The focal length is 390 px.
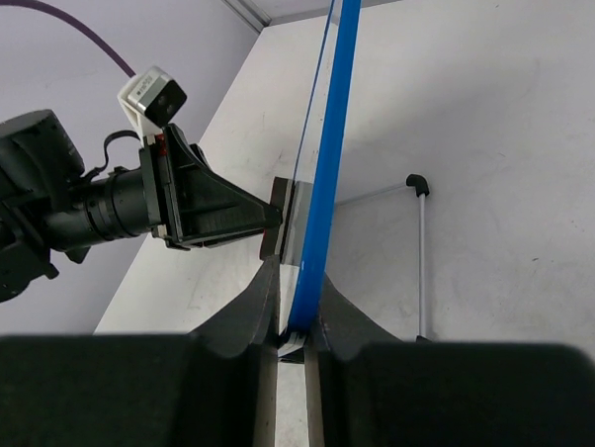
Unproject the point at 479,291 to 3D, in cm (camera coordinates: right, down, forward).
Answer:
(12.8, 4.7, 27.0)

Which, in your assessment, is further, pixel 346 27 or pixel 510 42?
pixel 510 42

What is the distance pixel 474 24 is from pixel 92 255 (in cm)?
70.3

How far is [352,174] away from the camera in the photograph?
0.40 meters

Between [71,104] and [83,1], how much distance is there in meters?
0.16

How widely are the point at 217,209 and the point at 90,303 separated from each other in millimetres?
564

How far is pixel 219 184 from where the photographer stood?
1.041ft

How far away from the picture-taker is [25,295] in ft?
2.20

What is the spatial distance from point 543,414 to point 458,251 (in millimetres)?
281

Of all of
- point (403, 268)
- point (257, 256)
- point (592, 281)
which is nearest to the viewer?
point (592, 281)

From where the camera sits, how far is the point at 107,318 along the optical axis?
0.68 meters

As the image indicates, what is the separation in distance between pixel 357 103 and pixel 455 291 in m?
0.25

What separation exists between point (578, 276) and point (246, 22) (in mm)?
721

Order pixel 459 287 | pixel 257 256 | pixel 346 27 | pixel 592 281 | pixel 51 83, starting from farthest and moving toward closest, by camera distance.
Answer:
1. pixel 51 83
2. pixel 257 256
3. pixel 459 287
4. pixel 592 281
5. pixel 346 27

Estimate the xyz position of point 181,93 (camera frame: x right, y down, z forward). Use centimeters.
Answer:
(-10.7, -11.9, 35.2)

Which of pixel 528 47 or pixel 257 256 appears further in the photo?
pixel 257 256

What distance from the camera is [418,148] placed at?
14.05 inches

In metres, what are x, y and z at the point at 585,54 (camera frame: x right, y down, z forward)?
(0.216, -0.127, 0.288)

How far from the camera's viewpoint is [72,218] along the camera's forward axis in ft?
1.05

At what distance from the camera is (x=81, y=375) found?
0.103ft

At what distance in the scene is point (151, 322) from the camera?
564mm

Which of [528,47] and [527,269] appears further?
[528,47]

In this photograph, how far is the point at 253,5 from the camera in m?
0.72
